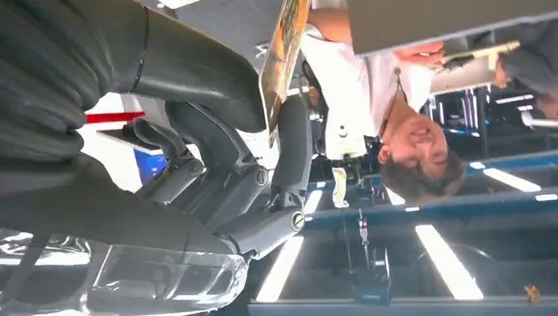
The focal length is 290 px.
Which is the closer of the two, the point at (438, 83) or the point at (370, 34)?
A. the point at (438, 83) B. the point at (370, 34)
B

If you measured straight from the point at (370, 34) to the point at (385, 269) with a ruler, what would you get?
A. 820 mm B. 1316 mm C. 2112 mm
C

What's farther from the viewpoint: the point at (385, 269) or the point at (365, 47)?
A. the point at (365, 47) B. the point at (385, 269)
B

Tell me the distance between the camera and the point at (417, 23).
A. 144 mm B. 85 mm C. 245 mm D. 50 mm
C

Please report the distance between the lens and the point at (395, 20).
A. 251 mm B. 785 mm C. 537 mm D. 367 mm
A

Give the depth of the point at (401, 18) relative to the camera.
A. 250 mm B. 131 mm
A

